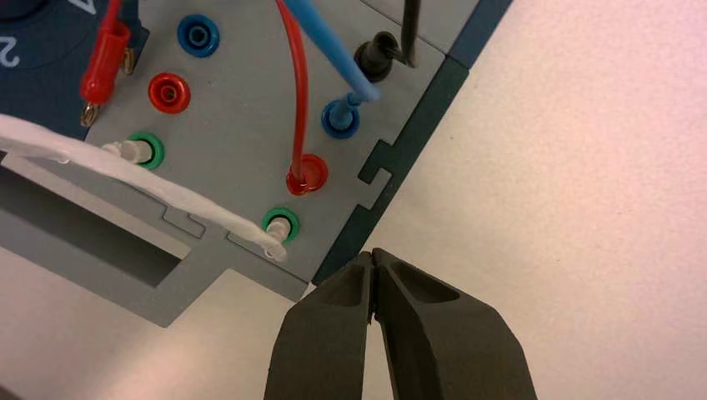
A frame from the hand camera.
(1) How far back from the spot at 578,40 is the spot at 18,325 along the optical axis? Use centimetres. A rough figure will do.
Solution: 3 centimetres
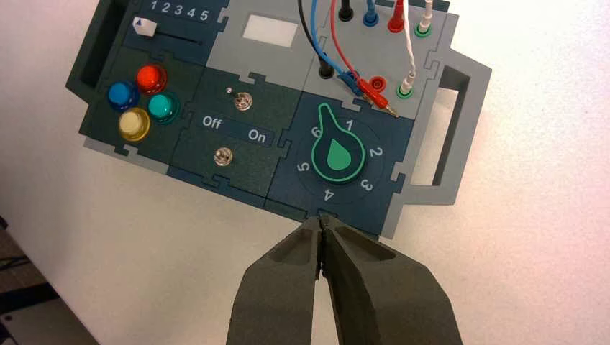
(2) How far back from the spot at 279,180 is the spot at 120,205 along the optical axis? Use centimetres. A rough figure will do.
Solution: 12 centimetres
